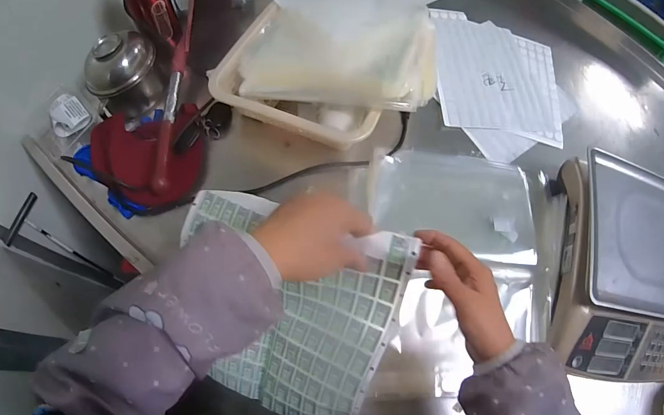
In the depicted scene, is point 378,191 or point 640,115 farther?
point 640,115

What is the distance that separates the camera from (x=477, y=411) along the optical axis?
0.963 ft

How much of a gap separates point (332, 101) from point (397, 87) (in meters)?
0.094

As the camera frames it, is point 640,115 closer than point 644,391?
No

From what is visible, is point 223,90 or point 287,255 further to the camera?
point 223,90

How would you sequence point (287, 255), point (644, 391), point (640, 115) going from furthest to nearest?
point (640, 115) → point (644, 391) → point (287, 255)

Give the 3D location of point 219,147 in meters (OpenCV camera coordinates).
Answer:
(-0.190, -0.103, 0.628)

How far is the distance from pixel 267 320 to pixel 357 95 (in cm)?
35.9

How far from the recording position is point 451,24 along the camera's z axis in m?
0.729

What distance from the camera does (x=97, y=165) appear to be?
0.558 meters

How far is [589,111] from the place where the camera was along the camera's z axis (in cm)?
66.1

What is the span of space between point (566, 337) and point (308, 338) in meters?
0.358

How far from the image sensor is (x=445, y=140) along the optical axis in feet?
2.028

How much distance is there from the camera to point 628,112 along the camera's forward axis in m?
0.666

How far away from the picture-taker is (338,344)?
0.396 meters

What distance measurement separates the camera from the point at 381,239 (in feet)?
1.139

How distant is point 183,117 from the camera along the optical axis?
591 millimetres

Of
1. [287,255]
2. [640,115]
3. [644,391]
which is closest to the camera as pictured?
[287,255]

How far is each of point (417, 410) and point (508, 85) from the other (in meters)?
0.595

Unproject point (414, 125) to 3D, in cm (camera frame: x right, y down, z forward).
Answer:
(13.7, -13.7, 62.6)

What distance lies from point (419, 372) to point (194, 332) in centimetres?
34.7

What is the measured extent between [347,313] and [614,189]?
0.434 m

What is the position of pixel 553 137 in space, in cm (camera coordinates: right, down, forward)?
(41.3, -13.6, 62.9)
